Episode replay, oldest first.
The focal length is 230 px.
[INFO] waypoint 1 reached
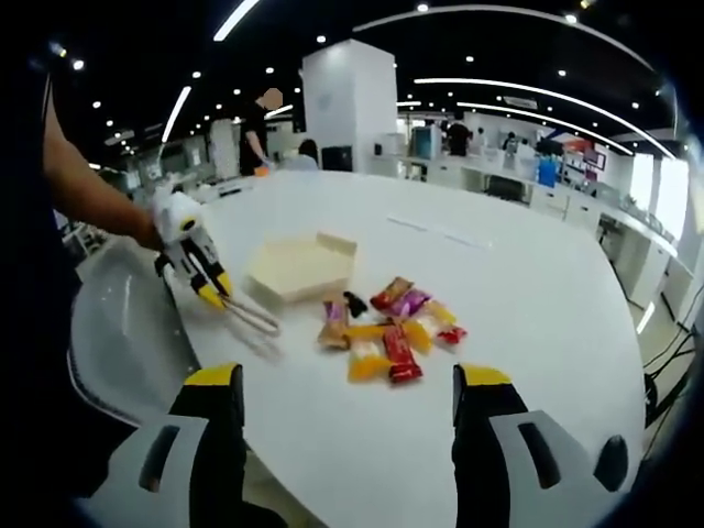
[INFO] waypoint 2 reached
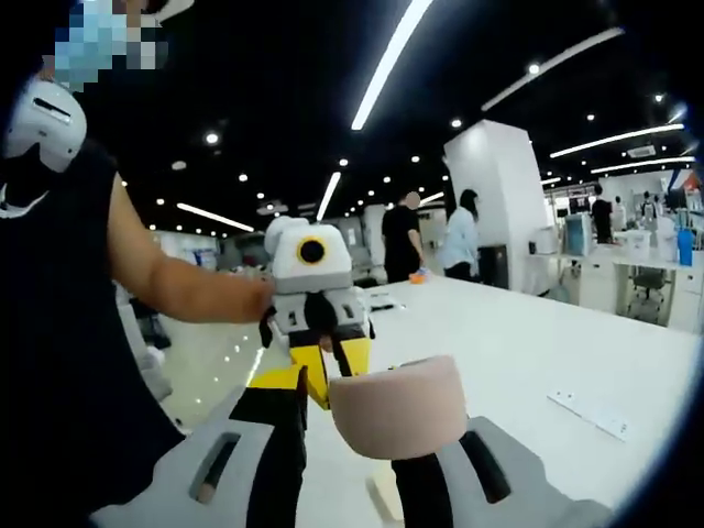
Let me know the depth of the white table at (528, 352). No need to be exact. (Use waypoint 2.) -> Estimated at 0.5 m.
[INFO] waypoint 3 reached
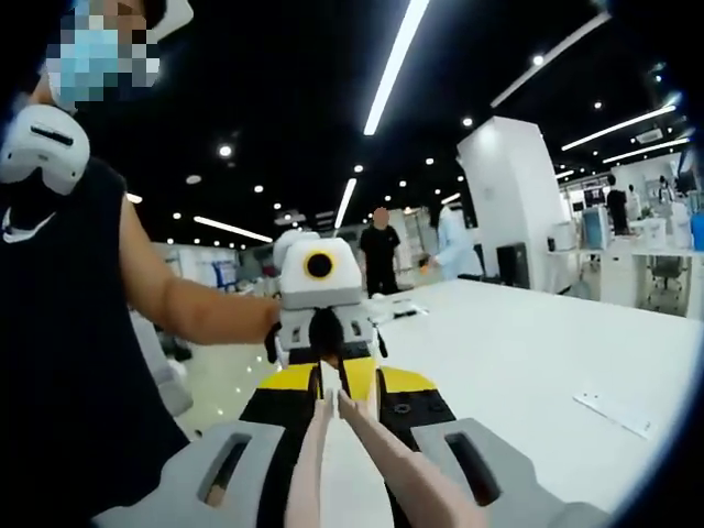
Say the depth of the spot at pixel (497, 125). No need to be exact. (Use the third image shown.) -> That's 2.2 m.
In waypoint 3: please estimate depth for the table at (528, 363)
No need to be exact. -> Roughly 0.5 m.
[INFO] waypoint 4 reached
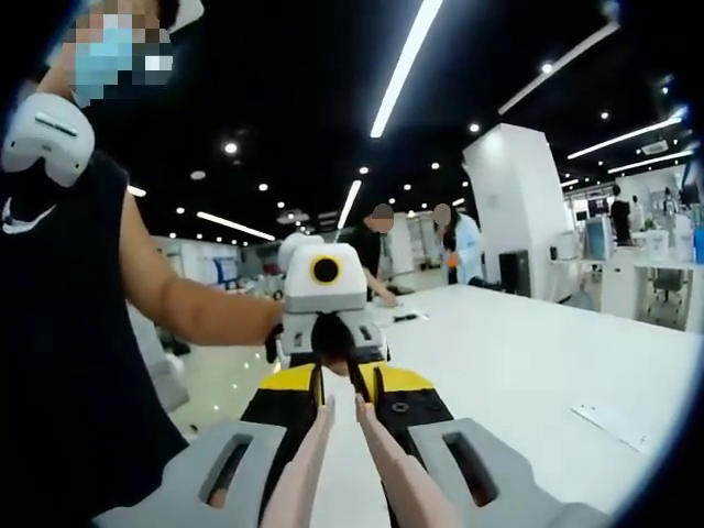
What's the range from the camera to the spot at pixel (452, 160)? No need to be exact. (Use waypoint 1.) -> Looks like 2.3 m.
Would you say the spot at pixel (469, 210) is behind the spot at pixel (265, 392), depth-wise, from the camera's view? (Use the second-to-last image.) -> yes
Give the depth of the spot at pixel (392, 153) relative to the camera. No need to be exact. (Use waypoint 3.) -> Roughly 3.6 m from the viewpoint.
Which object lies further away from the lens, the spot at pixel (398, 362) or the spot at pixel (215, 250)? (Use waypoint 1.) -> I think the spot at pixel (215, 250).
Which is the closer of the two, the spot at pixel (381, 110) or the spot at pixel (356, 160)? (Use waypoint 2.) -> The spot at pixel (381, 110) is closer.
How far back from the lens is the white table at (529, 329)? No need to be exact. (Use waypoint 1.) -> 0.3 m, roughly.
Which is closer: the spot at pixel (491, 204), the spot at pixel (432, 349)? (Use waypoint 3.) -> The spot at pixel (432, 349) is closer.
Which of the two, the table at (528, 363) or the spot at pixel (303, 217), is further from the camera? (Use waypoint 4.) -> The more distant is the spot at pixel (303, 217).
